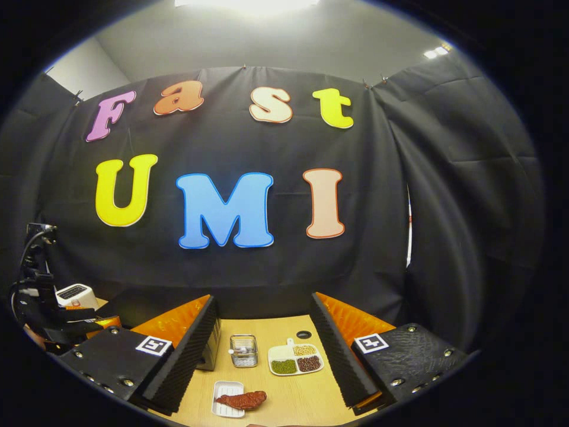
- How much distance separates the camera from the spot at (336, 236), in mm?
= 759
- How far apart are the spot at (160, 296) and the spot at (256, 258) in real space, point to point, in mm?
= 442
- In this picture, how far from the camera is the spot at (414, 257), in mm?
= 684
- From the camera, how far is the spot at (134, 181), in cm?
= 55.2
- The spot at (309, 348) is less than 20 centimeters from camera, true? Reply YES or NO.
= NO
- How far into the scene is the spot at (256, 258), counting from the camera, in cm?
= 67.9
